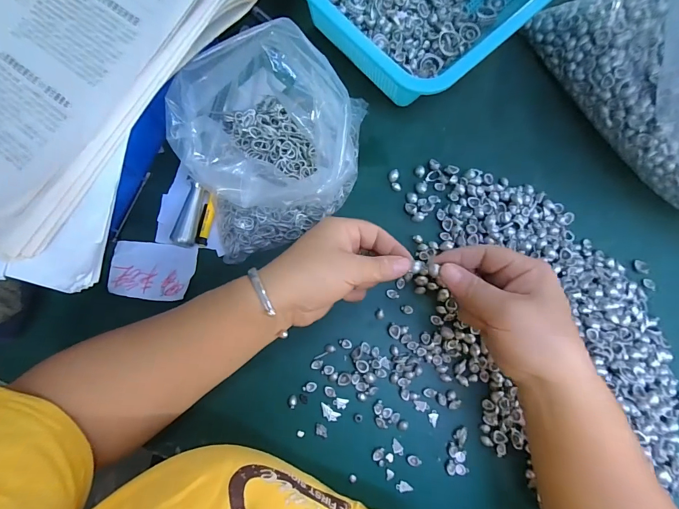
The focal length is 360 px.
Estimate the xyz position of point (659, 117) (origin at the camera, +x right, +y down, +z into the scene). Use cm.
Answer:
(27.5, -11.9, 33.4)

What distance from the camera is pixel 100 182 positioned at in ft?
0.755

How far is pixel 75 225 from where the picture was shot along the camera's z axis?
228 mm

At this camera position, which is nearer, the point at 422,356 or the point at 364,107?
the point at 422,356

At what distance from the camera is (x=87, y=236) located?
22.9 centimetres

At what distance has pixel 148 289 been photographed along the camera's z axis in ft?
1.027

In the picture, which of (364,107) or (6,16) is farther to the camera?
(364,107)

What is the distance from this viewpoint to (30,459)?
16.4 cm

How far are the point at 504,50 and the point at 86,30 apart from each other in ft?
1.325

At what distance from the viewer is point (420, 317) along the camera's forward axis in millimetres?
338

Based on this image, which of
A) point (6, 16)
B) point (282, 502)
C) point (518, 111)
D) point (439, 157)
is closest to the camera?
point (282, 502)

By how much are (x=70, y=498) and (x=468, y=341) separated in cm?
30.5

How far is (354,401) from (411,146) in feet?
0.830

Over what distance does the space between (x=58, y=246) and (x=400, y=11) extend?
15.31 inches

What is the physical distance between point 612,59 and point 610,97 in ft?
0.112

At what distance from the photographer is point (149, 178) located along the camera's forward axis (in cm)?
33.5

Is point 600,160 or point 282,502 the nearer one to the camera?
point 282,502

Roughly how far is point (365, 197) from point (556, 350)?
7.84 inches

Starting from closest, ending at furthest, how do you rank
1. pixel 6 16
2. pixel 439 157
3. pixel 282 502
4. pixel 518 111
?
pixel 282 502 → pixel 6 16 → pixel 439 157 → pixel 518 111

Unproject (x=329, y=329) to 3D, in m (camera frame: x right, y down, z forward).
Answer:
(-0.011, 0.069, 0.326)

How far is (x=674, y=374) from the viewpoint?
351 millimetres

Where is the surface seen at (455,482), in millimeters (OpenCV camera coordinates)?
(97, 195, 315)

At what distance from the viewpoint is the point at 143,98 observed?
0.779 ft
